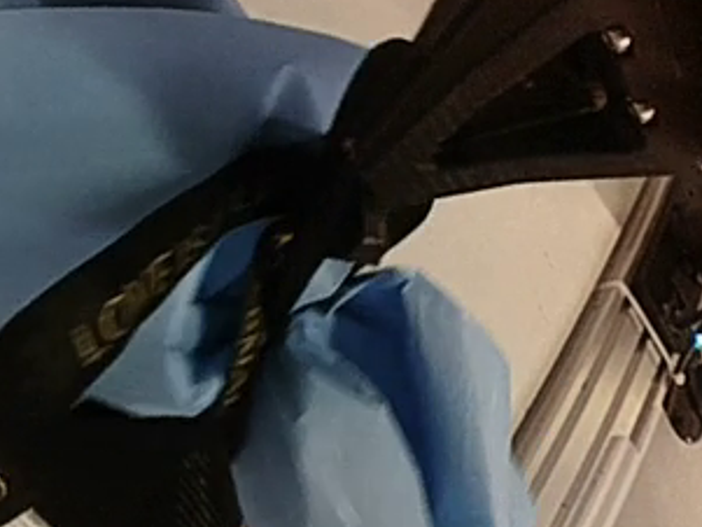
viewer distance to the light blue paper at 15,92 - 7.9 in.
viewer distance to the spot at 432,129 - 7.1 in.
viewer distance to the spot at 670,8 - 6.0 in.
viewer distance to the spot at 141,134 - 8.1 in.
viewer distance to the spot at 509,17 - 6.5 in.
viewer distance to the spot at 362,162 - 7.5 in.
